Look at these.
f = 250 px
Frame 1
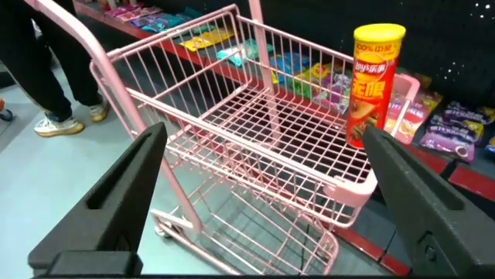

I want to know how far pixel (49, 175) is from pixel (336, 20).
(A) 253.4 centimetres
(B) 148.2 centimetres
B
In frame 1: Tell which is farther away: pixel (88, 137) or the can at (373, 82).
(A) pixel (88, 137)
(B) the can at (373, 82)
A
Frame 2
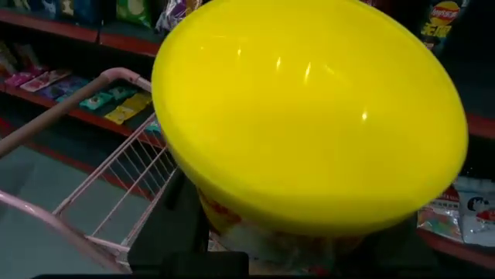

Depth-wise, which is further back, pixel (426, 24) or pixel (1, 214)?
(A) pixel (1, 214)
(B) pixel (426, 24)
A
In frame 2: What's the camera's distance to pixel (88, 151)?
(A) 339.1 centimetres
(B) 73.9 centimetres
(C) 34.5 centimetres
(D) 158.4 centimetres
D
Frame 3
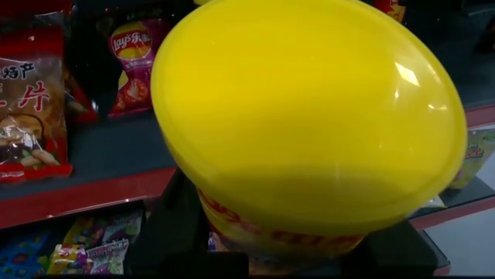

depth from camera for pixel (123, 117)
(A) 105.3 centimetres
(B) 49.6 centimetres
B
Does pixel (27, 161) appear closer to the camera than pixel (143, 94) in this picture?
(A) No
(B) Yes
B
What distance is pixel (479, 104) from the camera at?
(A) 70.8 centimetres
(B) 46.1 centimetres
B
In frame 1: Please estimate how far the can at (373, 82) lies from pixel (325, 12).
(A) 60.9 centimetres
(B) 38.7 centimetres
A
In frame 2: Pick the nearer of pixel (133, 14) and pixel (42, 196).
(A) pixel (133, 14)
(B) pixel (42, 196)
A
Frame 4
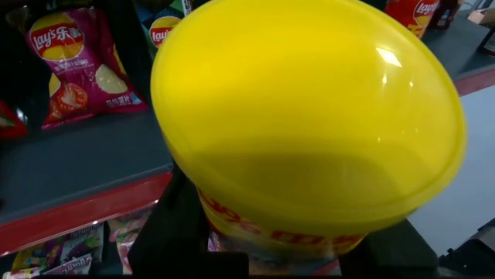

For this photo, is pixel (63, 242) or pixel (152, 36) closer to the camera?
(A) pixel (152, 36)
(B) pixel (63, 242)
A
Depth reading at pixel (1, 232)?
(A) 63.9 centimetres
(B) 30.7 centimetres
B
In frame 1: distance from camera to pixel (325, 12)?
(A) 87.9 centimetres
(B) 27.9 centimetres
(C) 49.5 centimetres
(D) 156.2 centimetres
A
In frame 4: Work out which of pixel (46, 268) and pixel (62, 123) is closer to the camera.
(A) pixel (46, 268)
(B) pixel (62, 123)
B
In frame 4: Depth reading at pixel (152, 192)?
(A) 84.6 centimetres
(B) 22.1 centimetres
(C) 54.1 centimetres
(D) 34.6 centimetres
D
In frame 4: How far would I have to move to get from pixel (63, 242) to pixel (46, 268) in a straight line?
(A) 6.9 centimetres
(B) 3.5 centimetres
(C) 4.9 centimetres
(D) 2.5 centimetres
A
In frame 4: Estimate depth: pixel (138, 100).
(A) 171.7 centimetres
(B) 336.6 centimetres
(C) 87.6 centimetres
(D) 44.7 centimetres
D
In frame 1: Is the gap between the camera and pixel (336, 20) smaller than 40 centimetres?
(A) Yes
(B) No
B
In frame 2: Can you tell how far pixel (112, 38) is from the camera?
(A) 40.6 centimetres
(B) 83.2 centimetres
B
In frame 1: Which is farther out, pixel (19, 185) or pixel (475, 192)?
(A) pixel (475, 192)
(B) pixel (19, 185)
B
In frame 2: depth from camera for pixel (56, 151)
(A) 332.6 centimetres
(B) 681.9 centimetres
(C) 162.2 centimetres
C
